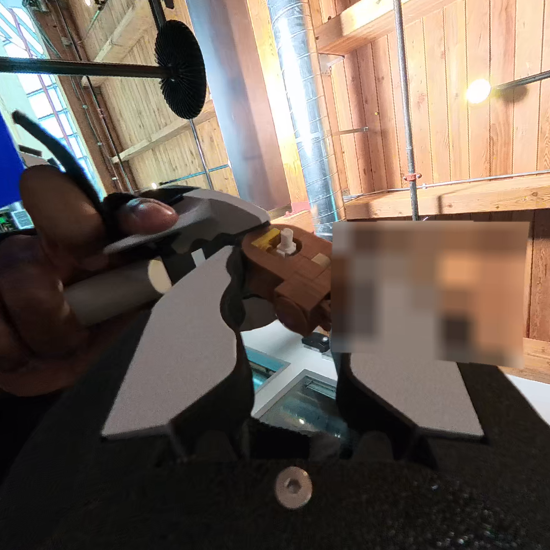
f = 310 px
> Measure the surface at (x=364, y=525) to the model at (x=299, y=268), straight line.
Roughly 8.6 centimeters
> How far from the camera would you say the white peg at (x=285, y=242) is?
Roughly 12.8 centimeters
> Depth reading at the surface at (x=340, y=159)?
Roughly 276.0 centimeters
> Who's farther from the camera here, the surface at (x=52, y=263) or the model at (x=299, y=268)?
The surface at (x=52, y=263)
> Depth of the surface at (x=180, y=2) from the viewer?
Roughly 338.4 centimeters
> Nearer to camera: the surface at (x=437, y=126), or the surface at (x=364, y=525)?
The surface at (x=364, y=525)
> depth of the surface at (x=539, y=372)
Roughly 208.6 centimeters
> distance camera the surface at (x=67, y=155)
Roughly 15.4 centimeters
